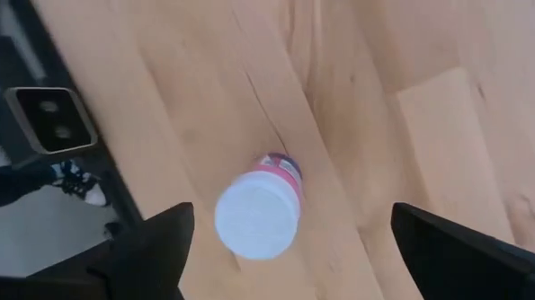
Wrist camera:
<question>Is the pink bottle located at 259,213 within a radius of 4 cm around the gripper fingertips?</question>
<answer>yep</answer>
